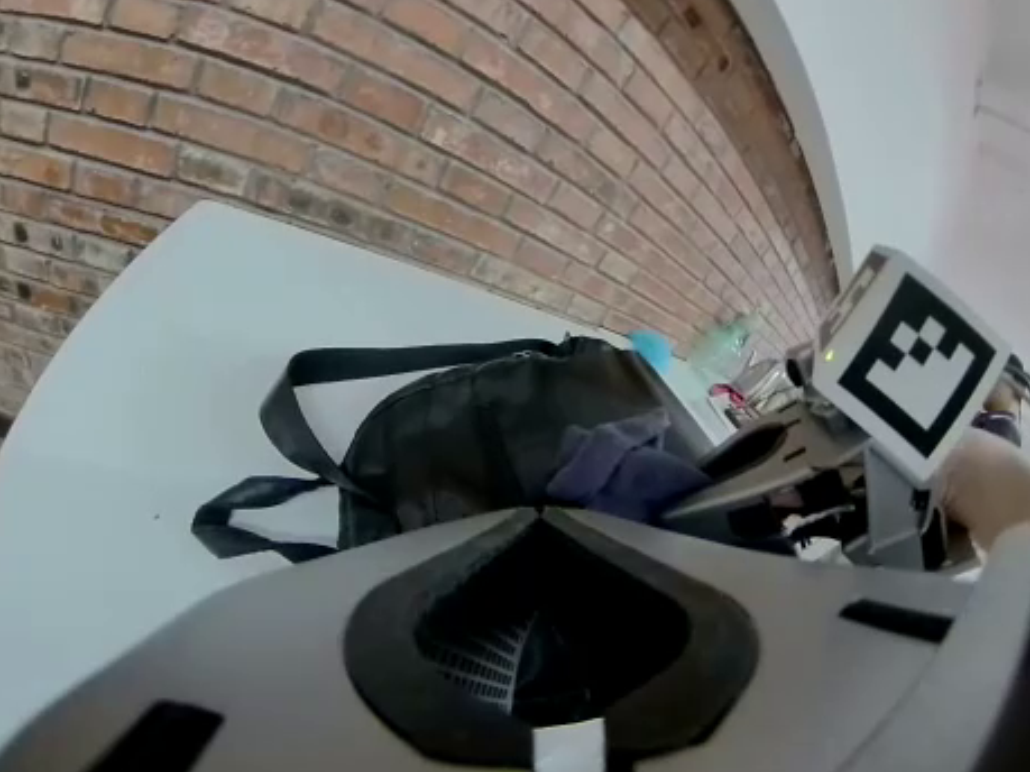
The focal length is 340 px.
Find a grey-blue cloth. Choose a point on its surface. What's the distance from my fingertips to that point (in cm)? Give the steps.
Where the fingertips would meet: at (557, 506), depth: about 11.0 cm
Grey-blue cloth: at (615, 470), depth: about 19.8 cm
Forward = object depth - fingertip depth = 19.8 - 11.0 = 8.8 cm
Right of the fingertips: about 4.2 cm
Down from the fingertips: about 2.0 cm
Distance = sqrt(forward^2 + right^2 + down^2) = sqrt(8.8^2 + 4.2^2 + 2.0^2) = 10.0 cm
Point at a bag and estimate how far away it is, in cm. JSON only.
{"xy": [467, 443], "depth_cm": 24.1}
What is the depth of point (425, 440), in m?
0.231
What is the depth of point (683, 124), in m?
0.554
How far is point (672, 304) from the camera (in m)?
0.888
